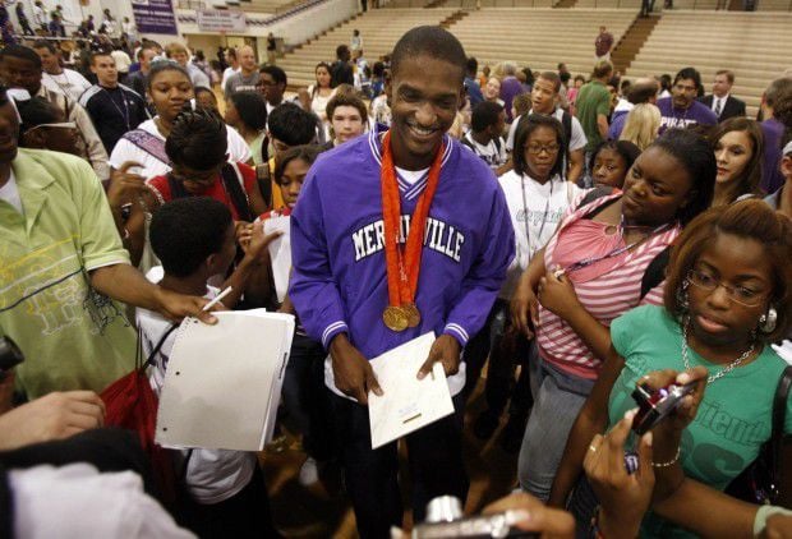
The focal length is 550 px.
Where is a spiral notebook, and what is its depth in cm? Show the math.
Location: (225, 381)
Opposite edges: (180, 446), (271, 313)
Apparent size = √((271 - 180)² + (446 - 313)²) = 161 px
Real size ≈ 30.8 cm
Distance = focal length × real size / apparent size = 550 × 30.8 / 161 = 105.2 cm
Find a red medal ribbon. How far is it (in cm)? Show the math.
Location: (392, 227)
Opposite edges: (390, 132), (400, 305)
Apparent size = √((400 - 390)² + (305 - 132)²) = 173 px
Real size ≈ 37.6 cm
Distance = focal length × real size / apparent size = 550 × 37.6 / 173 = 119.5 cm
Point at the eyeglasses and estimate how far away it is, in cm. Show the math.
Location: (730, 290)
Opposite edges: (687, 275), (761, 300)
Apparent size = √((761 - 687)² + (300 - 275)²) = 78 px
Real size ≈ 14.0 cm
Distance = focal length × real size / apparent size = 550 × 14.0 / 78 = 98.7 cm
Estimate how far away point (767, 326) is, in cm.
99.5
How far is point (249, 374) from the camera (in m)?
1.06
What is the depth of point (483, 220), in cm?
122.3
